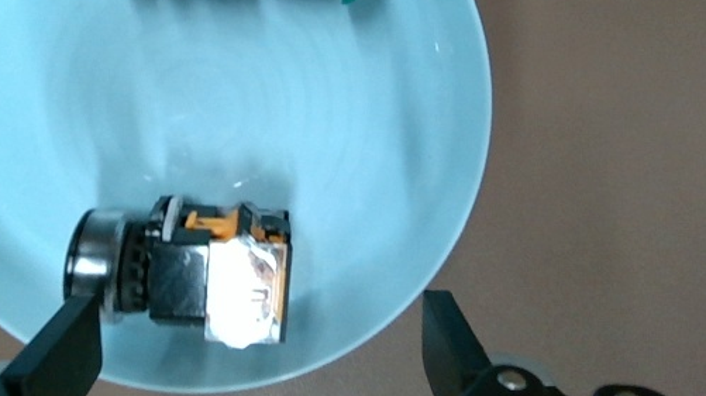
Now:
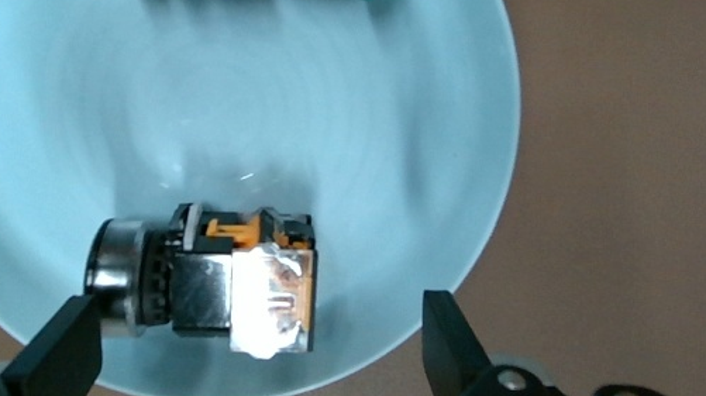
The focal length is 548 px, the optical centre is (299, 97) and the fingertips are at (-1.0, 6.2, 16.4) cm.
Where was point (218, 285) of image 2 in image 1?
[194, 275]
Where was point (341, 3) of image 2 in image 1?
[323, 6]
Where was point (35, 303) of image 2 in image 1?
[17, 290]
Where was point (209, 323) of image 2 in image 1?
[185, 312]
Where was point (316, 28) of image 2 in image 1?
[298, 30]
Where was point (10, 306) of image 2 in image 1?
out of view
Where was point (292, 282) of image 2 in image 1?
[267, 275]
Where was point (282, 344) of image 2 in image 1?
[257, 334]
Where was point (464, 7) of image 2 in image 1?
[441, 14]
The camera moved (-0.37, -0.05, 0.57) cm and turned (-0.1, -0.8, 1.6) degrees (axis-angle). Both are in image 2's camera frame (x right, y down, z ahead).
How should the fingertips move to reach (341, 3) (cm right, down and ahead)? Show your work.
Match in image 1: (323, 6)
Lens distortion: small
Without the rotation = (323, 6) rotated by (0.1, 0.8, -1.6) degrees = (328, 4)
Disparity in x = 328 − 341 = -13 px
Pixels from centre = 328 − 299 = 29 px
Depth = (focal length × move right − pixels from centre × move ahead) / disparity = (548 × (-0.37) − 29 × 0.57) / (-13) = (-202.76 − 16.53) / (-13) = -219.29 / (-13) = 16.9 cm
Right of the camera = (x − centre x) × depth / focal length = (341 − 299) × 16.9 / 548 = 1.3 cm
Down from the camera = (y − centre y) × depth / focal length = (3 − 97) × 16.9 / 548 = -2.9 cm
Offset = (right, down, depth) − fingertips = (1.3, -2.9, 16.9) − (-1.0, 6.2, 16.4) = (2.3, -9.1, 0.5) cm
Is that point where the fingertips would close? no
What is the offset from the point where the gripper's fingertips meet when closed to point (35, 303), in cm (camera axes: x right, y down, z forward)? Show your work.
Match in image 1: (17, 290)
Lens distortion: small
Without the rotation = (17, 290) rotated by (0.1, 0.8, -1.6) degrees = (32, 295)
Disparity in y = 295 − 303 = -8 px, too small to triangulate
Depth ≈ 17.9 cm
Right of the camera = (x − centre x) × depth / focal length = (35 − 299) × 17.9 / 548 = -8.6 cm
Down from the camera = (y − centre y) × depth / focal length = (303 − 97) × 17.9 / 548 = 6.7 cm
Offset = (right, down, depth) − fingertips = (-8.6, 6.7, 17.9) − (-1.0, 6.2, 16.4) = (-7.6, 0.5, 1.5) cm
Is that point where the fingertips would close? no
